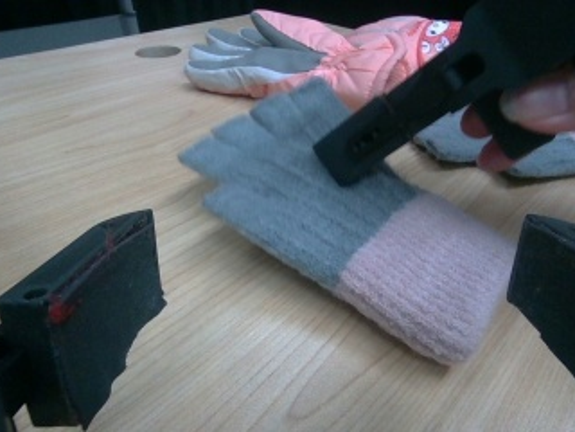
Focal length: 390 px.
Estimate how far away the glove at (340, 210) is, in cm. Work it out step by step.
Physical span ≈ 14.1 cm
Opposite edges: (236, 119), (482, 334)
Apparent span = √((482 − 236)² + (334 − 119)²) = 327 px
Distance from the camera = focal length × physical span / apparent span = 390 × 14.1 / 327 = 16.8 cm
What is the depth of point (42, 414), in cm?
6.5
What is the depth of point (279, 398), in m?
0.128
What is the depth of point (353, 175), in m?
0.167
